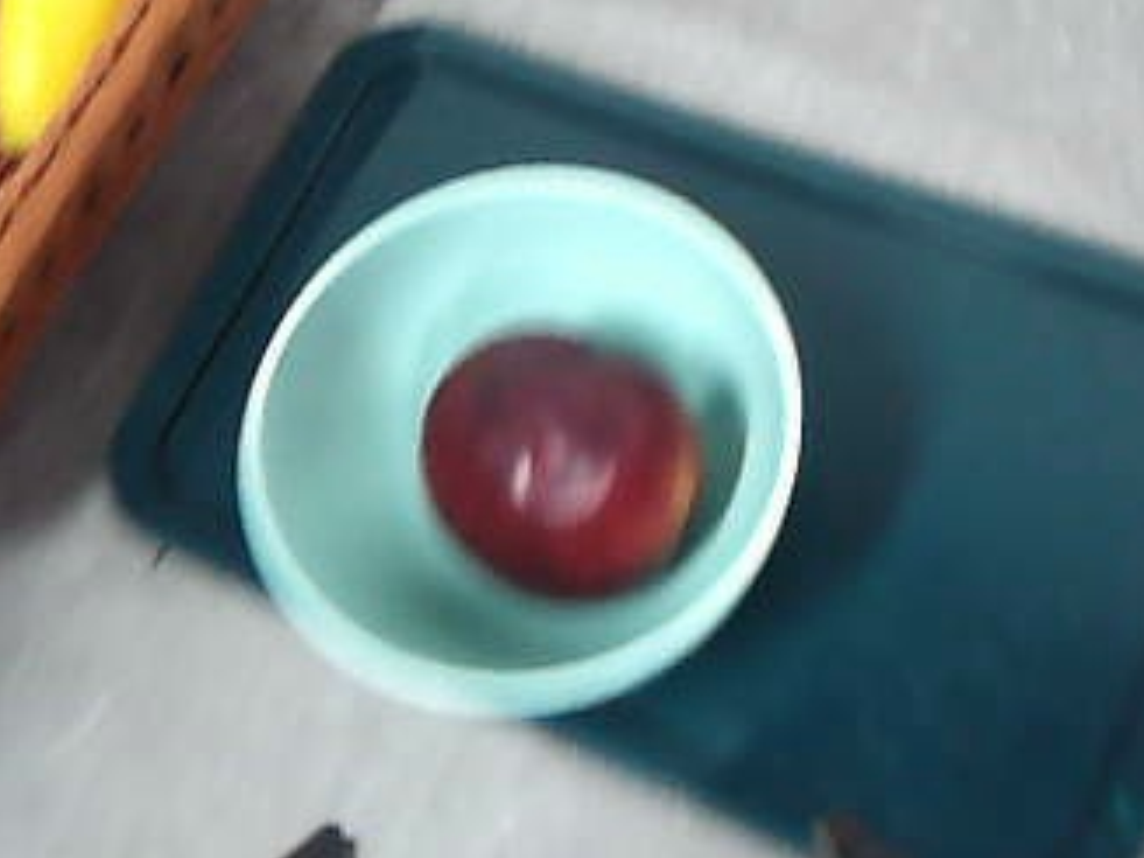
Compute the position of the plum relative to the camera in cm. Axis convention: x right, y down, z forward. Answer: (-0.3, -0.7, 32.6)
